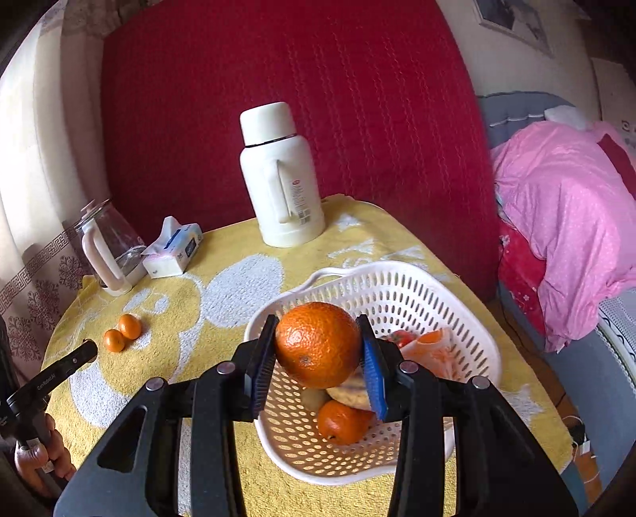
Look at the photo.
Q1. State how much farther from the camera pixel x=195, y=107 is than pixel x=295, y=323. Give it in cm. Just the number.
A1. 66.2

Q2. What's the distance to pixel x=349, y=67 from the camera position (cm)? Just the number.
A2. 73.9

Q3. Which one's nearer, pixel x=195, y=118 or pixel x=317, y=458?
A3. pixel x=317, y=458

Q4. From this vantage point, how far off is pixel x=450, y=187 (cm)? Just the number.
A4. 87.5

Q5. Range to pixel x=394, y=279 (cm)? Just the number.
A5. 22.8

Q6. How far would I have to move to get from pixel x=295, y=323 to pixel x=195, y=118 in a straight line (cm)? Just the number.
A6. 102.5

